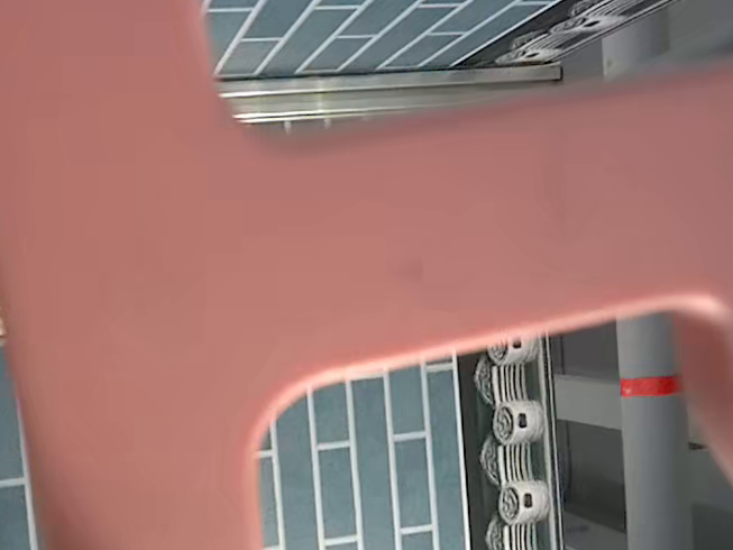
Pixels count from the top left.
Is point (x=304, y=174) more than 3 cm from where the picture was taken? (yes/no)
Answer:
yes
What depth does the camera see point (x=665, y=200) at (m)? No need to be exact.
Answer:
0.06
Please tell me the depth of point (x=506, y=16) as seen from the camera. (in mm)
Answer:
631
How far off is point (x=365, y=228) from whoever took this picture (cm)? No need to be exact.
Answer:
6
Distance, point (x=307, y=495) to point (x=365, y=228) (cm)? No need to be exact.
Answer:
69
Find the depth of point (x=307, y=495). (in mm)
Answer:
713
